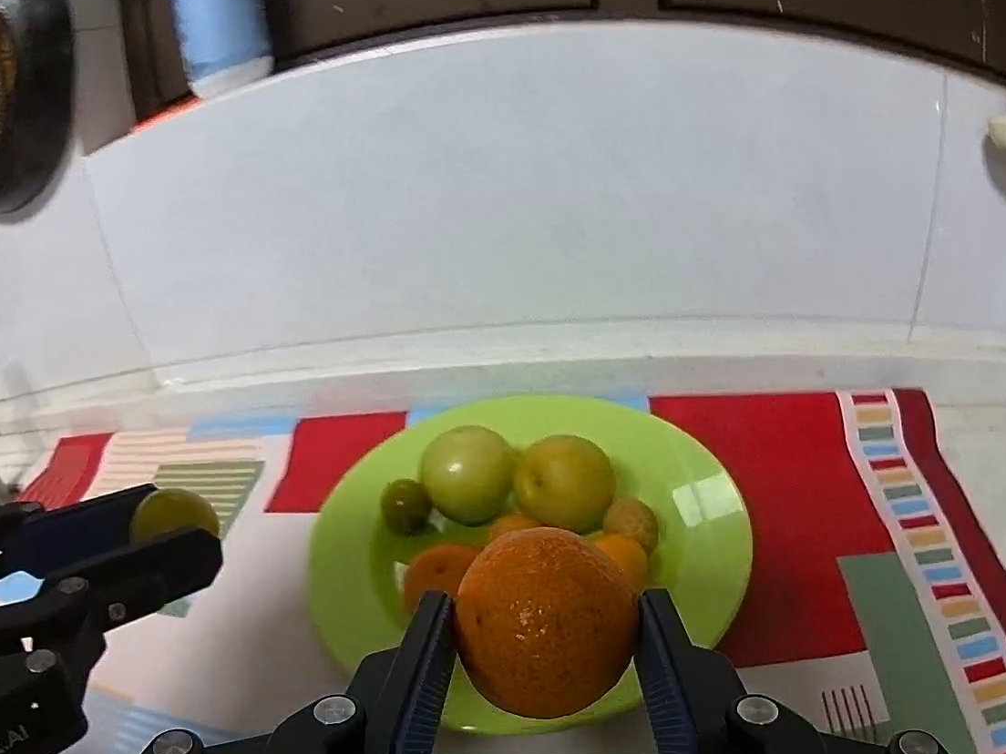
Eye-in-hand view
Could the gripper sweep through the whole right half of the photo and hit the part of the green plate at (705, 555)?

yes

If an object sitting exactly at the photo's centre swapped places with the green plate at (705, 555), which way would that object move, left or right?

right

